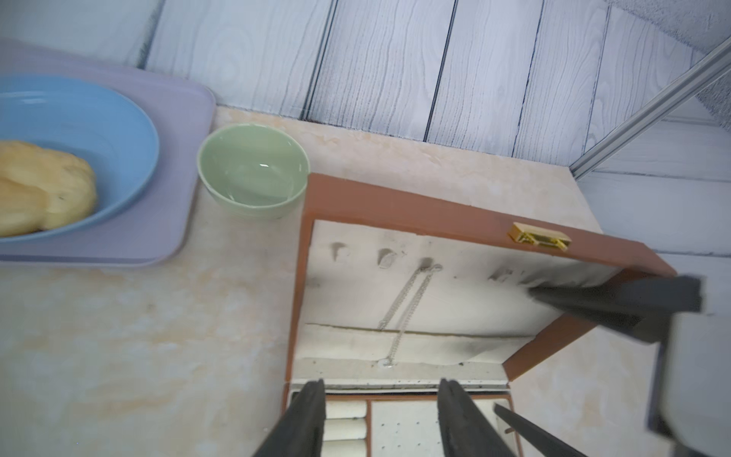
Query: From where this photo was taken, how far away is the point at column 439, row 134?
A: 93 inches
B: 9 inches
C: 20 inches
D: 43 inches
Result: C
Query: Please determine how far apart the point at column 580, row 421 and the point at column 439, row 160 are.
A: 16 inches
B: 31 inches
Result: A
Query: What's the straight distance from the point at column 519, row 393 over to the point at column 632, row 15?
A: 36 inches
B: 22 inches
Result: B
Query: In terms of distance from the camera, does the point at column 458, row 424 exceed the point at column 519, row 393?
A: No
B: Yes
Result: A
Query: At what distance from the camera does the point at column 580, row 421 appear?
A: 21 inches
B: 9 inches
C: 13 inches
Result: C
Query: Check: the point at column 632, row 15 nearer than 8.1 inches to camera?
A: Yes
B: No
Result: B
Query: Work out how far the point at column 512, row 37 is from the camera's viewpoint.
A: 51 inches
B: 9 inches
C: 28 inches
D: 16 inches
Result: D
